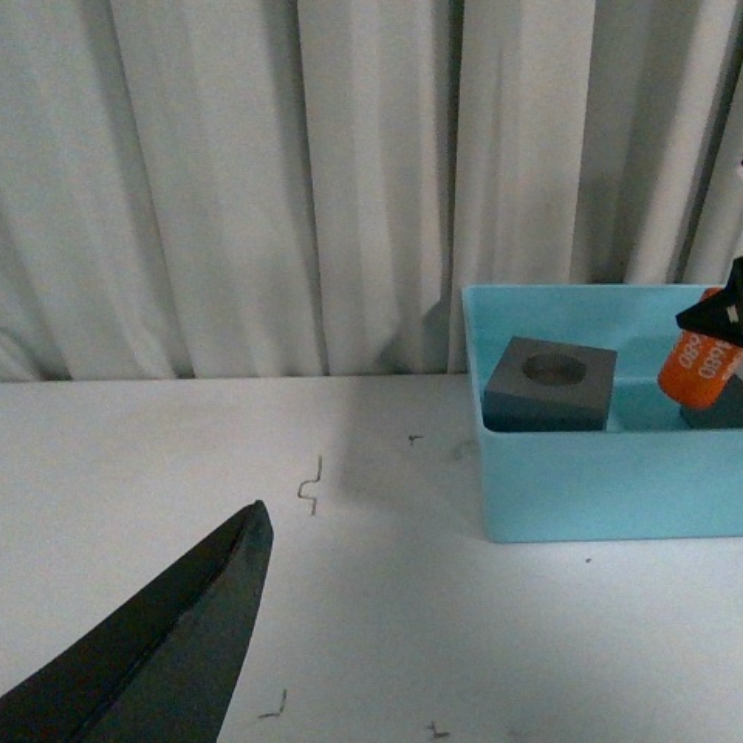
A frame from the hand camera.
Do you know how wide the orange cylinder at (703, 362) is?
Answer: 0.042 m
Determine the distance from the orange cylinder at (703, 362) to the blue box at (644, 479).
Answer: 0.093 m
